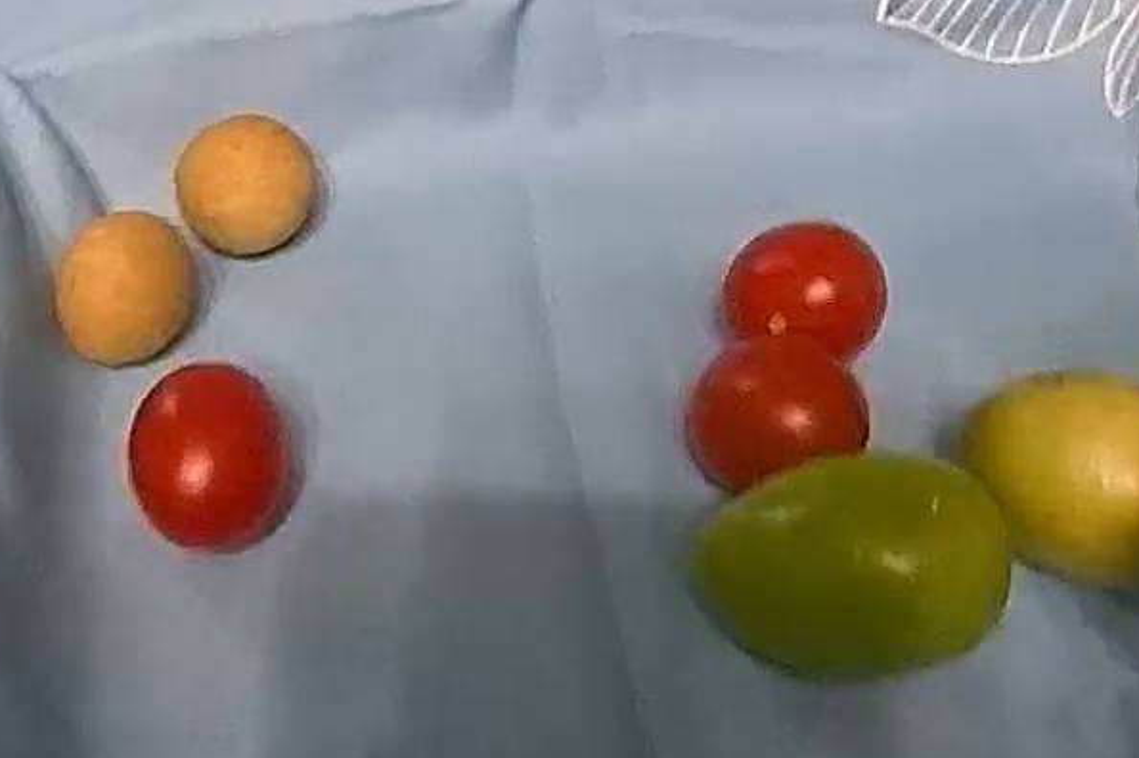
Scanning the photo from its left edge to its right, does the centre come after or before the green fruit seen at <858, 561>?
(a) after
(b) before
(b) before
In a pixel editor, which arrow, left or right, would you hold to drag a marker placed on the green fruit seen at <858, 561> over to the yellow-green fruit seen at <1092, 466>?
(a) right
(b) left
(a) right
